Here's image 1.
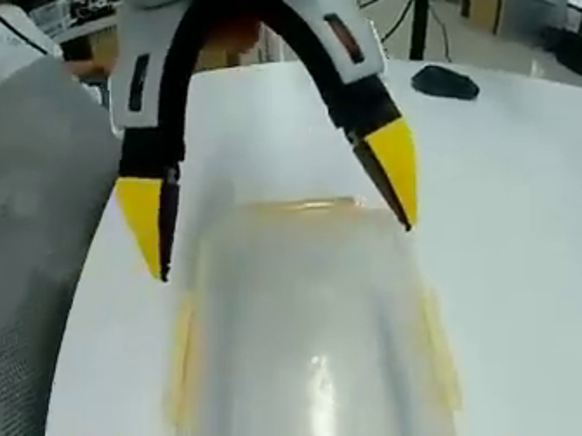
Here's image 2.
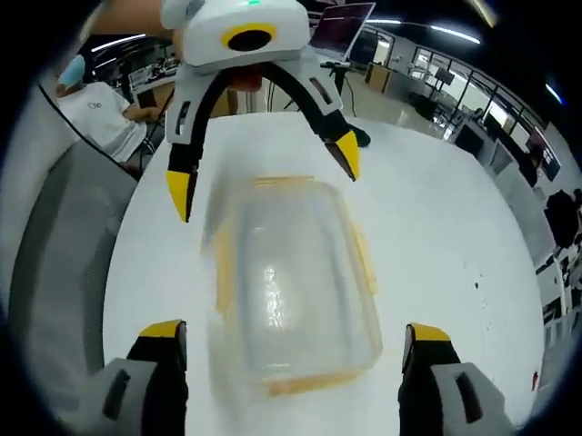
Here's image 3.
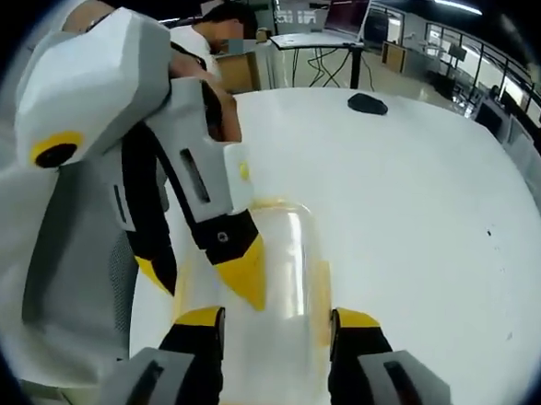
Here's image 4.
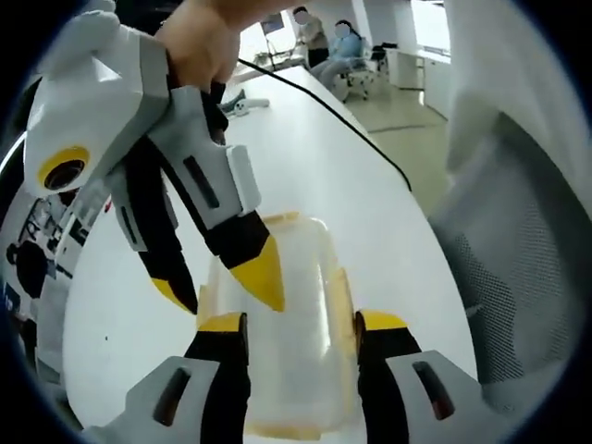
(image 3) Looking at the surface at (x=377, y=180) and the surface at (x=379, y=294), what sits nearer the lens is the surface at (x=379, y=294).
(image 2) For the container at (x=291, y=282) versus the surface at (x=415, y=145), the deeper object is the surface at (x=415, y=145).
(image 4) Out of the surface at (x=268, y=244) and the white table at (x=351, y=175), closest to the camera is the surface at (x=268, y=244).
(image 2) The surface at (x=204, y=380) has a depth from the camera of 13.9 centimetres.
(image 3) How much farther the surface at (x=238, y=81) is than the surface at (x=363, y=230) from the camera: 131.2 centimetres.
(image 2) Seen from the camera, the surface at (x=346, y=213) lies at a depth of 26.5 centimetres.
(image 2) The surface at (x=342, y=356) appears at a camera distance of 16.7 centimetres.
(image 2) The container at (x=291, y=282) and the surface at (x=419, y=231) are 22.2 centimetres apart.
